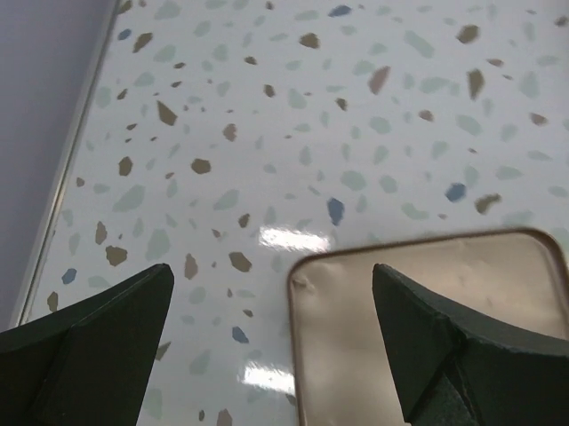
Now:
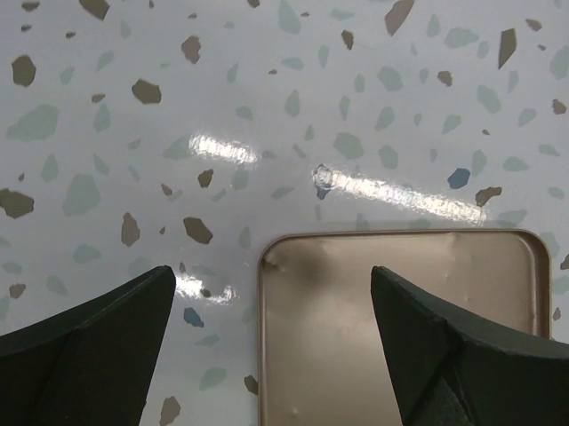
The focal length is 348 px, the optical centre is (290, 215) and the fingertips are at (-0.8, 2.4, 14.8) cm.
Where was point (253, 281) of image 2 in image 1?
[285, 299]
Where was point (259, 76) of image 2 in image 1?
[278, 142]
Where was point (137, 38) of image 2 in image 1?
[194, 132]
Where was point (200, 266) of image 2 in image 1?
[243, 290]
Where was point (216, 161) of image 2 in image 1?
[251, 206]
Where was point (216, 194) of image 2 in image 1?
[253, 232]
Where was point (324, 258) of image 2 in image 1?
[342, 273]
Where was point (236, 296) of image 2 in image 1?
[273, 314]
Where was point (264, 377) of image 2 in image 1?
[300, 388]
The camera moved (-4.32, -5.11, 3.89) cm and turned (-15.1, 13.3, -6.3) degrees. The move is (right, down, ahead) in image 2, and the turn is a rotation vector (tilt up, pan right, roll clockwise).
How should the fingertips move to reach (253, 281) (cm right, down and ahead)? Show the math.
Same point in image 1: (285, 299)
Lens distortion: small
With the camera's turn undone = (285, 299) rotated by (15.1, -13.3, 6.3) degrees = (199, 201)
Disparity in y = 201 - 281 = -80 px
Pixels from centre = 201 - 215 = -14 px
Depth = (focal length * move down - pixels from centre * move ahead) / disparity = (348 * (-5.11) - (-14) * 3.89) / (-80) = (-1778.28 - (-54.46)) / (-80) = -1723.82 / (-80) = 21.5 cm
Right of the camera = (x - centre x) * depth / focal length = (253 - 290) * 21.5 / 348 = -2.3 cm
Down from the camera = (y - centre y) * depth / focal length = (281 - 215) * 21.5 / 348 = 4.1 cm
From the fingertips = (right, down, depth) - fingertips = (-2.3, 4.1, 21.5) - (-0.8, 2.4, 14.8) = (-1.5, 1.7, 6.7) cm
If I closed now, would that point be between the fingertips? no
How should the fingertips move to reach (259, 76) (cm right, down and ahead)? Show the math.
Same point in image 1: (278, 142)
Lens distortion: small
With the camera's turn undone = (278, 142) rotated by (15.1, -13.3, 6.3) degrees = (204, 27)
Disparity in x = 204 - 259 = -55 px
Pixels from centre = 204 - 290 = -86 px
Depth = (focal length * move right - pixels from centre * move ahead) / disparity = (348 * (-4.32) - (-86) * 3.89) / (-55) = (-1503.36 - (-334.54)) / (-55) = -1168.82 / (-55) = 21.3 cm
Right of the camera = (x - centre x) * depth / focal length = (259 - 290) * 21.3 / 348 = -1.9 cm
Down from the camera = (y - centre y) * depth / focal length = (76 - 215) * 21.3 / 348 = -8.5 cm
From the fingertips = (right, down, depth) - fingertips = (-1.9, -8.5, 21.3) - (-0.8, 2.4, 14.8) = (-1.1, -10.9, 6.5) cm
If I closed now, would that point be between the fingertips? no
